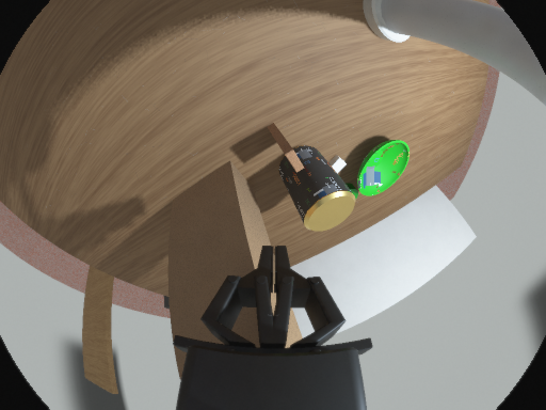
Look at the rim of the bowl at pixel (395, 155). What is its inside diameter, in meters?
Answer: 0.127 m
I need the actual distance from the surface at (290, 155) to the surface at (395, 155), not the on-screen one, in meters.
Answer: 0.273 m
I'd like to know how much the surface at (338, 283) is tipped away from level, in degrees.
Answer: 90°
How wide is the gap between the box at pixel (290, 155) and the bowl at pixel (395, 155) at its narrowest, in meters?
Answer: 0.139 m
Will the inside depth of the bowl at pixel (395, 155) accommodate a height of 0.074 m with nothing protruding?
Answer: no
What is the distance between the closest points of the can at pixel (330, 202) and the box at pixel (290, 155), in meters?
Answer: 0.021 m
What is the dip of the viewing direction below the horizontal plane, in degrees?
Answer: 40°
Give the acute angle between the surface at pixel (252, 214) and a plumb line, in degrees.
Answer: 0°
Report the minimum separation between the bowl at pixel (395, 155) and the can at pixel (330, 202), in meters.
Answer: 0.064 m
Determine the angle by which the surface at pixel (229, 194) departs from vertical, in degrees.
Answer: 0°
